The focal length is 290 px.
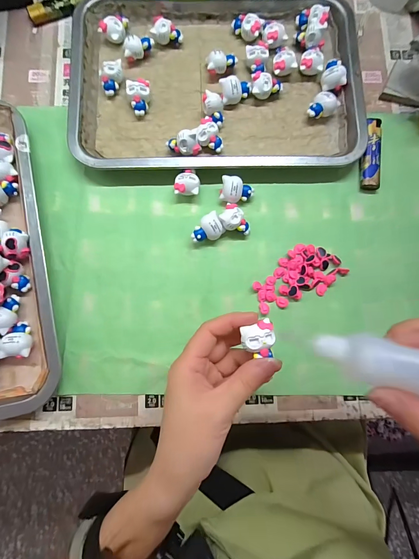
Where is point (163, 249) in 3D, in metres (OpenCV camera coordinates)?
(-0.048, -0.031, 0.296)

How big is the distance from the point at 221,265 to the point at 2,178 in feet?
0.762

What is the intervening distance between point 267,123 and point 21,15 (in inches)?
12.31

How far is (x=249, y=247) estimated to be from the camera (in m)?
0.297

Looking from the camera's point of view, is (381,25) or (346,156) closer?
(346,156)

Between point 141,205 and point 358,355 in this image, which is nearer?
point 358,355

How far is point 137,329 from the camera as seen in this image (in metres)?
0.282

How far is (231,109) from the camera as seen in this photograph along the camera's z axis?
0.323 metres

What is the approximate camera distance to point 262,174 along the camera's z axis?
0.310 m

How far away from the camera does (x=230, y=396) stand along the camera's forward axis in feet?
0.627

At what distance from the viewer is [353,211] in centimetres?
31.0

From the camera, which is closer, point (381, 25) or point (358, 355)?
point (358, 355)

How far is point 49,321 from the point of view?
0.264 m

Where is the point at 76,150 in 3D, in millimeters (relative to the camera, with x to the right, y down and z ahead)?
(-135, -131, 289)

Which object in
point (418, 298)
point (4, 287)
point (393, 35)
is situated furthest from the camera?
point (393, 35)

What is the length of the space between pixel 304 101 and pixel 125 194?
0.745 ft

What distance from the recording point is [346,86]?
316mm

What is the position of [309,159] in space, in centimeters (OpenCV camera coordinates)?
(10.4, -12.5, 29.8)

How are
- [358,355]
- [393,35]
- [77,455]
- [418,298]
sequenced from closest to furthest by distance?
[358,355] → [418,298] → [393,35] → [77,455]

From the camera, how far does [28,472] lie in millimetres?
954

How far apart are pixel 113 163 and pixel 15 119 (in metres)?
0.112

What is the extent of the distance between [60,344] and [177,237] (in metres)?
0.155

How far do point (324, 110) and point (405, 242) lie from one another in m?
0.166
